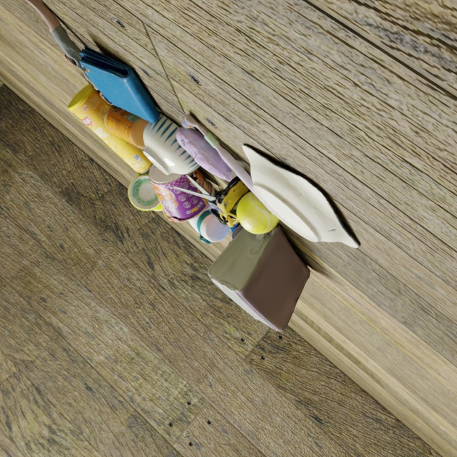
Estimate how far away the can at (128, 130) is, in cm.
124.4
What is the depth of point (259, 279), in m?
1.165
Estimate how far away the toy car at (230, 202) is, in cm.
104.4
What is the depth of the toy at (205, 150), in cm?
98.7
